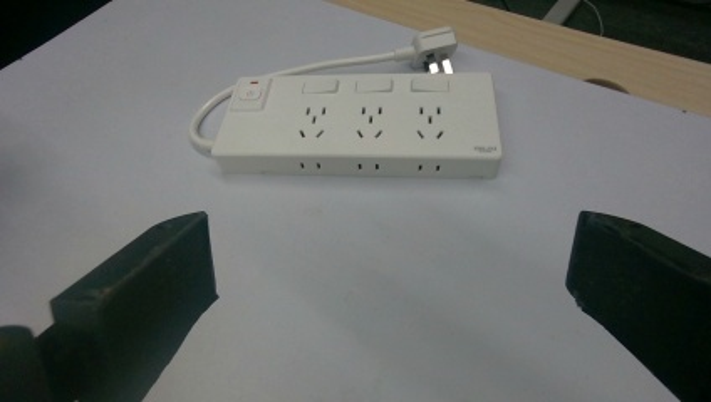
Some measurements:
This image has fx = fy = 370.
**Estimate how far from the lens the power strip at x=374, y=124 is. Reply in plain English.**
The range from the camera to the power strip at x=374, y=124 is 11 in.

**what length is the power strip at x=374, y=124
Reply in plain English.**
From one end to the other, the power strip at x=374, y=124 is roughly 8 in.

